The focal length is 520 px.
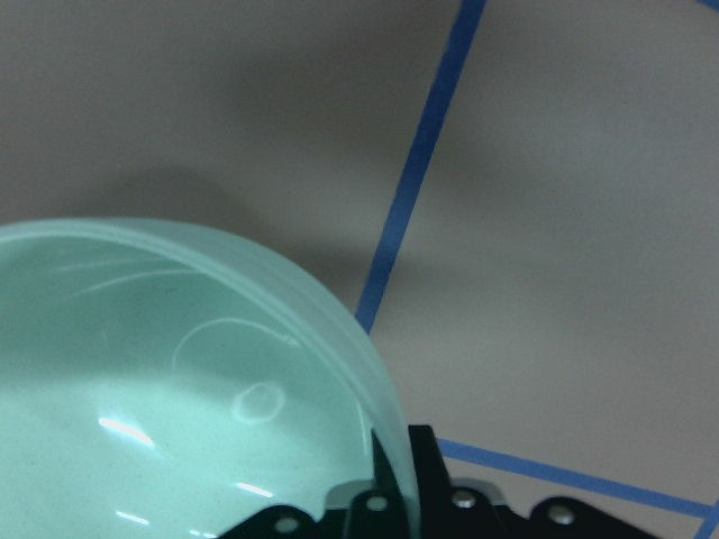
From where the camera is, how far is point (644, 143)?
226 millimetres

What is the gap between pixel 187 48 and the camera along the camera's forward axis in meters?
0.202

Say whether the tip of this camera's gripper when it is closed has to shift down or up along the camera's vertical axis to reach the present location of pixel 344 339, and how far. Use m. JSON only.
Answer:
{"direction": "up", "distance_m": 0.036}

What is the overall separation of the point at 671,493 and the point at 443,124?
0.780 ft

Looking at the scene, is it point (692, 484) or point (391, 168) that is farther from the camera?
point (692, 484)

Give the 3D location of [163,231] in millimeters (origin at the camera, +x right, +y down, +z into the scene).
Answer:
(-63, -13, 165)

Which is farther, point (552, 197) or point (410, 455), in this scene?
point (552, 197)

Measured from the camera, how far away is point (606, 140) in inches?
8.84

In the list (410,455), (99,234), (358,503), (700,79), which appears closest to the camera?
(358,503)

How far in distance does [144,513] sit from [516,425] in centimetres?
17.5

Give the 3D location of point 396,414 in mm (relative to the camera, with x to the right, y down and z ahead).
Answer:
(10, 43, 155)

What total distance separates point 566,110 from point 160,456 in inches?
8.19

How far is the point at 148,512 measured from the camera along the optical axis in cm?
18.0

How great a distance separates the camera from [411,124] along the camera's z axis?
216mm

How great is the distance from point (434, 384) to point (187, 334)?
12.5 centimetres

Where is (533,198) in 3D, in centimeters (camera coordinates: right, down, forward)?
(7.5, -3.2, 23.0)

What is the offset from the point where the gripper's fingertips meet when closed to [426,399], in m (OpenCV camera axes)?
(0.019, 0.005, 0.095)

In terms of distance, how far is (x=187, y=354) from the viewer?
0.180 meters

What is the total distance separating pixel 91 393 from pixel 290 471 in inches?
2.81

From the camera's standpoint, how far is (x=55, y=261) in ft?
0.522

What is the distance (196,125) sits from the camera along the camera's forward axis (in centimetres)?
21.0

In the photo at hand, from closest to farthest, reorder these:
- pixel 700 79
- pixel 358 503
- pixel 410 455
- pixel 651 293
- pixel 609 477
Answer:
pixel 358 503, pixel 410 455, pixel 700 79, pixel 651 293, pixel 609 477

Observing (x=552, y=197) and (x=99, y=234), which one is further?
(x=552, y=197)

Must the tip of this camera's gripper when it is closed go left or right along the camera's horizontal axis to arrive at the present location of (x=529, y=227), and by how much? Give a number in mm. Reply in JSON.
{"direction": "right", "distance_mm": 62}

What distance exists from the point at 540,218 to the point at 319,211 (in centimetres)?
9.8

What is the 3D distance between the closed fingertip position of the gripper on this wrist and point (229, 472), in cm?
6.4

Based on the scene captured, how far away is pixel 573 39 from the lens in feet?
0.693
